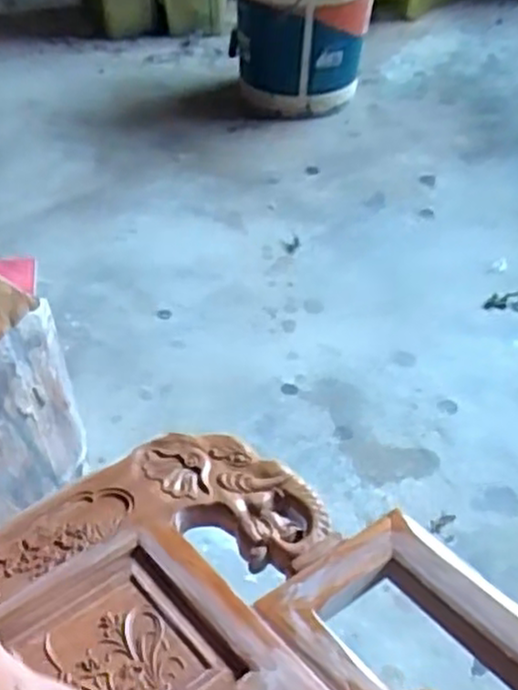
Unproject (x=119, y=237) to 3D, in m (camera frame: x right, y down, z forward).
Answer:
(-0.178, -0.125, 0.966)

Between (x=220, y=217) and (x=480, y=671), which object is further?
(x=220, y=217)

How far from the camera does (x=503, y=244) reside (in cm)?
95.1

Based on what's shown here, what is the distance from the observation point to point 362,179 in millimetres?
1053

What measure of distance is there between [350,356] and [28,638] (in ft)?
1.596

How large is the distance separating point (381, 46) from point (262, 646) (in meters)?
1.133

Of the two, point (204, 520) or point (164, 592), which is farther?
point (204, 520)

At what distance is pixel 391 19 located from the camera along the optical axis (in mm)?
1386

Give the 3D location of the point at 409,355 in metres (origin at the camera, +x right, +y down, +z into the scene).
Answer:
(0.157, 0.017, 0.801)

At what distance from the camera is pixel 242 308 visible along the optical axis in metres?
0.864

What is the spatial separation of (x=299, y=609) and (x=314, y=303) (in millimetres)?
489

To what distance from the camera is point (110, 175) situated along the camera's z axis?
3.517 ft

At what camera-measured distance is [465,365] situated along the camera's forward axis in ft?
2.615

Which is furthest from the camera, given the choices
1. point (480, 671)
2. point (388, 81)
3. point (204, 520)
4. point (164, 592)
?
point (388, 81)

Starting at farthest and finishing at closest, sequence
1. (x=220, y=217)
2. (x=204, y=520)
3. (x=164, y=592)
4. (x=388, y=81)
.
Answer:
(x=388, y=81)
(x=220, y=217)
(x=204, y=520)
(x=164, y=592)

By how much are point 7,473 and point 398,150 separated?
0.775m

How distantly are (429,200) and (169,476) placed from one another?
0.643 m

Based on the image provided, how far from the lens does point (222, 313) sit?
85.5cm

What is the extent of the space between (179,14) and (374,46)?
0.383m

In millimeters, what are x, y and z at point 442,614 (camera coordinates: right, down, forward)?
(113, 164, 427)

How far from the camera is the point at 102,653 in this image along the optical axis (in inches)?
15.80

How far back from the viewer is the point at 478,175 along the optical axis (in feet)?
3.529

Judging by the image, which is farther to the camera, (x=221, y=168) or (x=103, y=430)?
(x=221, y=168)
